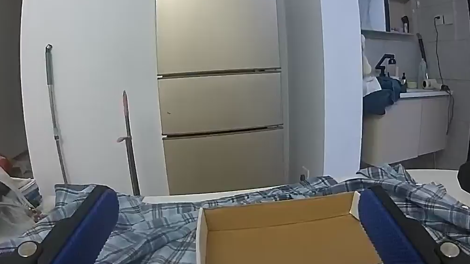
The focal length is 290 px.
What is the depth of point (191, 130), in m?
1.190
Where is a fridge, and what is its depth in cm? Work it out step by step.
Pixel: (217, 25)
Endpoints: (157, 48), (278, 43)
Span in the image = √((278 - 157)² + (48 - 43)²) = 121 px
Actual span ≈ 51.9 cm
Distance from the camera = focal length · actual span / span in the image = 290 · 51.9 / 121 = 124.4 cm
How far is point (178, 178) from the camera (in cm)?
119.7
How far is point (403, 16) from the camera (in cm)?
196.3
